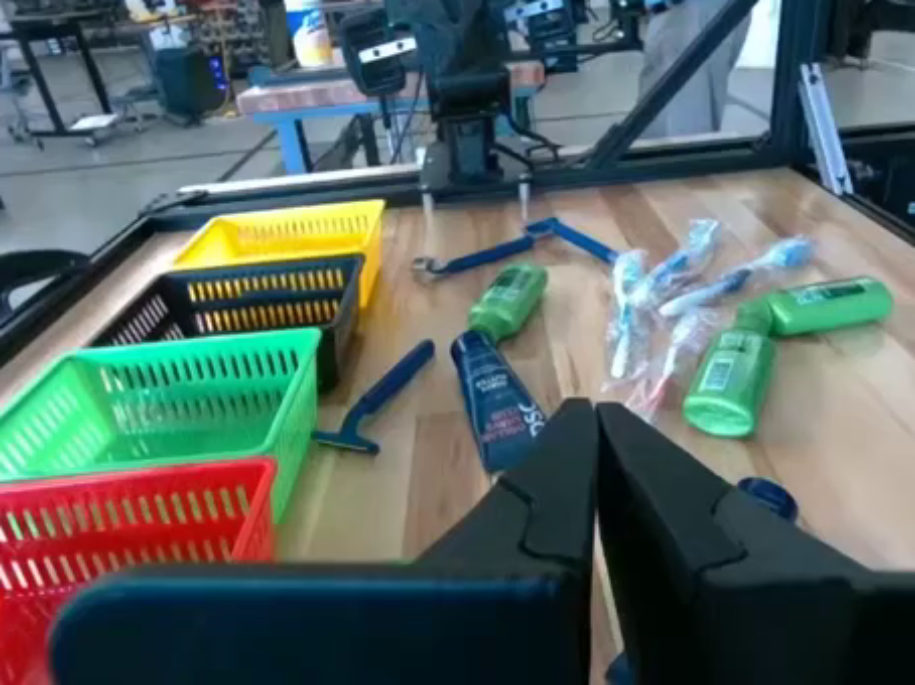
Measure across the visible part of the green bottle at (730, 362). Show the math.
True span ~ 3.8 cm
Edge pixels: (708, 351), (769, 382)
Span in pixels = sqrt((769 - 708)**2 + (382 - 351)**2) = 68 px
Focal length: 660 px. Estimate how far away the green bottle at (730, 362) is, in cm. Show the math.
Depth = focal length * true span / span in pixels = 660 * 3.8 / 68 = 36.9 cm
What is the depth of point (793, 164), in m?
0.75
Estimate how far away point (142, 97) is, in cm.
443.9
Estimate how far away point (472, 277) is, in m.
0.56
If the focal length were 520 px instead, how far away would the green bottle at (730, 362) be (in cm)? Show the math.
Depth = focal length * true span / span in pixels = 520 * 3.8 / 68 = 29.1 cm
